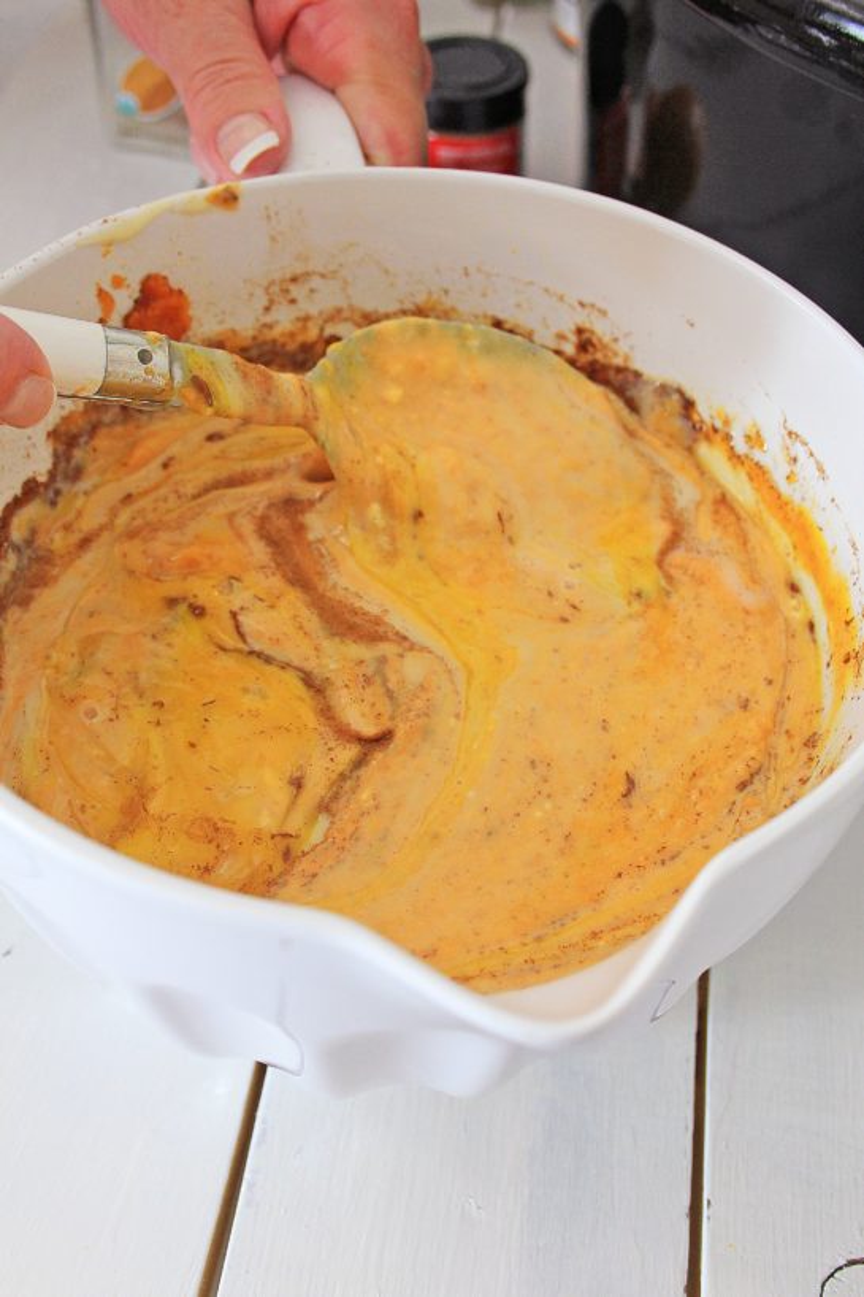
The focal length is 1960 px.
Tell me how wide the bowl handle at (319, 129) is. Use inches.
around 1.2 inches
The spice jar at (476, 105) — how wide is it in reality? Use inches.
around 1.6 inches
Which one is closer to the lens, the bowl handle at (319, 129) or the spice jar at (476, 105), in this image?
the bowl handle
